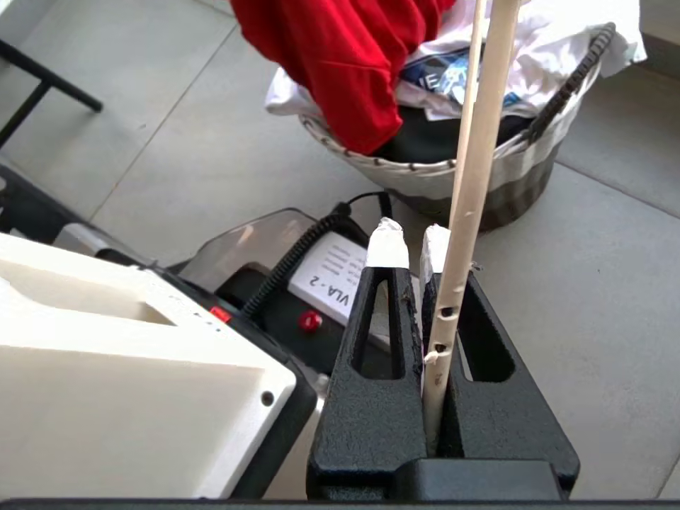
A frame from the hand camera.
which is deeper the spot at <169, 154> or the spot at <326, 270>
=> the spot at <169, 154>
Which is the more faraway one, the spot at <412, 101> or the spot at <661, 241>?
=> the spot at <661, 241>
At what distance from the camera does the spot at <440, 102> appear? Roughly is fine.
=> 0.54 m
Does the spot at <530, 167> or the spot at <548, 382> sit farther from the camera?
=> the spot at <548, 382>
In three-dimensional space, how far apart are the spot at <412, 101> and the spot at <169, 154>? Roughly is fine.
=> 0.72 m
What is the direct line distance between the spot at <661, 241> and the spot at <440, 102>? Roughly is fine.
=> 0.48 m
